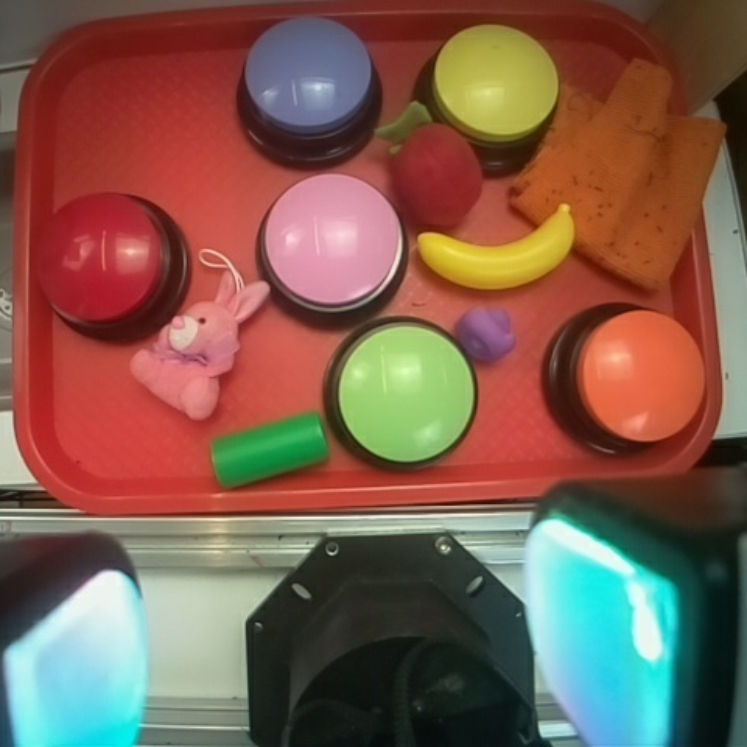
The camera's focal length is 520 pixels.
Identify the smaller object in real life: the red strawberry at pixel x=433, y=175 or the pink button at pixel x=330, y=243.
The red strawberry

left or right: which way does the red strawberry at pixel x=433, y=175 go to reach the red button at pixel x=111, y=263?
Left

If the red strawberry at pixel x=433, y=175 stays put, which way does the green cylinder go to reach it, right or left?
Right

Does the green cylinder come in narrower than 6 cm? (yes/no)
Yes

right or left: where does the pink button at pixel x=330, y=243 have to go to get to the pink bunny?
Left

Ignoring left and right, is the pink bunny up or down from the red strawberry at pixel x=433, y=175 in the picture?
Down

